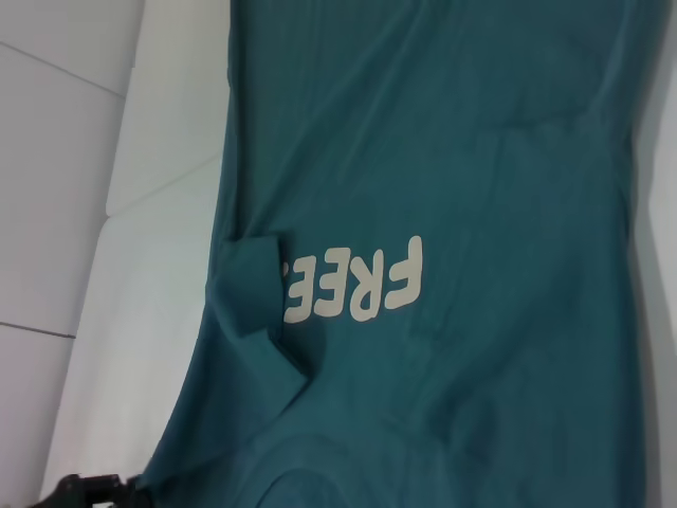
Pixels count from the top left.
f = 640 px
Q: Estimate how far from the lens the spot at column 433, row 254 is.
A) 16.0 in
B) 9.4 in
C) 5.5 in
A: A
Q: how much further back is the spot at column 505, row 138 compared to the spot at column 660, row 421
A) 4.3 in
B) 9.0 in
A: A
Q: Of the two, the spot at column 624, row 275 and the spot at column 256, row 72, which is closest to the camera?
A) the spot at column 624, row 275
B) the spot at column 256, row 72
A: A
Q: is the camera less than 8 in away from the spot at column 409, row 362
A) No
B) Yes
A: A
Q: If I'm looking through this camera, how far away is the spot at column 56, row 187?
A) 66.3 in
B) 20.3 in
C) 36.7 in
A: C
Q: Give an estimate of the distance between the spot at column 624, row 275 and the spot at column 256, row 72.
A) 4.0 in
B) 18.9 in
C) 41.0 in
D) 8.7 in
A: B
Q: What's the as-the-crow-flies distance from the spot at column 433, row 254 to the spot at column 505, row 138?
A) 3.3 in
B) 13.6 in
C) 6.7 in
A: A
